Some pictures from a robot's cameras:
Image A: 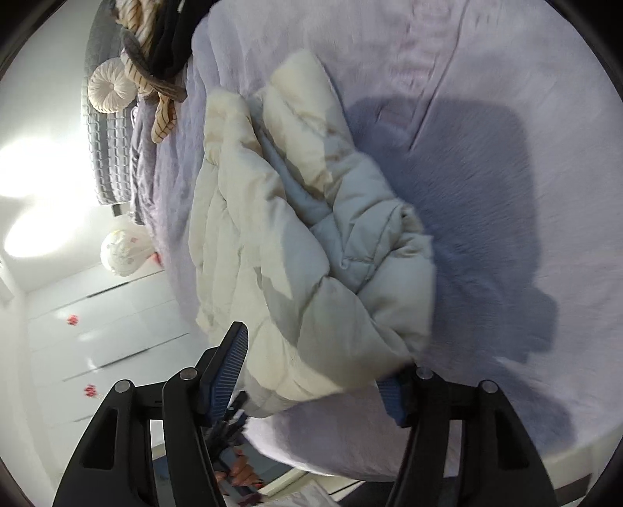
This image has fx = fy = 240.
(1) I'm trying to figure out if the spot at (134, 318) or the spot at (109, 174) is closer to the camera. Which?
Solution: The spot at (109, 174)
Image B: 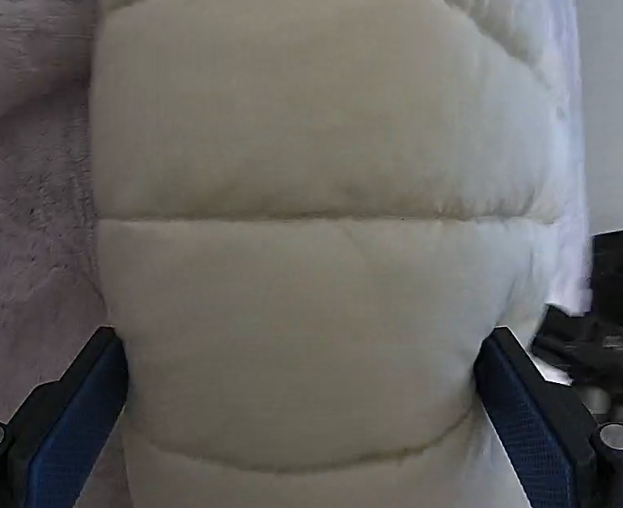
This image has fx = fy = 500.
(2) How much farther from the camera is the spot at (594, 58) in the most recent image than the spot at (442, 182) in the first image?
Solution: 106.1cm
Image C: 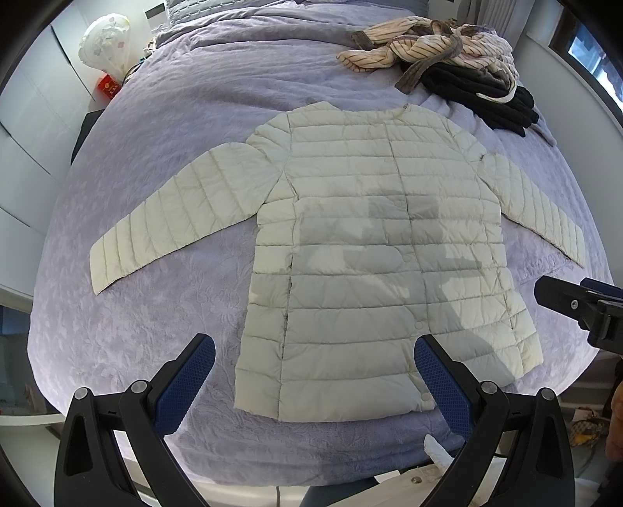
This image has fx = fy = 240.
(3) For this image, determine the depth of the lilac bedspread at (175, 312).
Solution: 30.3cm
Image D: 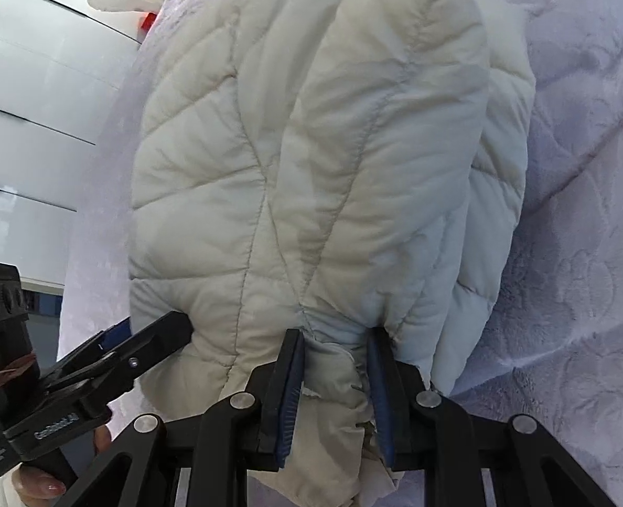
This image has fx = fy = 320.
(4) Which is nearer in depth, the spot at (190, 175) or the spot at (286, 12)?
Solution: The spot at (286, 12)
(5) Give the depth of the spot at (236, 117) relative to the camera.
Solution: 15.1cm
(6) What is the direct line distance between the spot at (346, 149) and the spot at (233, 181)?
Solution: 6.7cm
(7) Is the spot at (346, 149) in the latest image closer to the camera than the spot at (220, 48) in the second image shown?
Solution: No
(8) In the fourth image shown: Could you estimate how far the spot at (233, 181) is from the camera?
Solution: 15.6cm
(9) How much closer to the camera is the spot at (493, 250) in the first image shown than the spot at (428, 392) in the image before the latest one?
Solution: 12.2cm
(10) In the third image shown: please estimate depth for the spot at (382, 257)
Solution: 29.9cm
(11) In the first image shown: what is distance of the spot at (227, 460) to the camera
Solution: 27.7cm
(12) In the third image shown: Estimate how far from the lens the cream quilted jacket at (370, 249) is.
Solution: 30.3cm
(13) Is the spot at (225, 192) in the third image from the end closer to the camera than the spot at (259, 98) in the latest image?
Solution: Yes
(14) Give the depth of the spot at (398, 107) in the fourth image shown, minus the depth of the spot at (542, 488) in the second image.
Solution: 2.2cm
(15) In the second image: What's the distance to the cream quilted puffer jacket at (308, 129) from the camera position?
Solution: 8.7cm
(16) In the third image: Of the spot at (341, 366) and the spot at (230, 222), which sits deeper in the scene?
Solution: The spot at (230, 222)
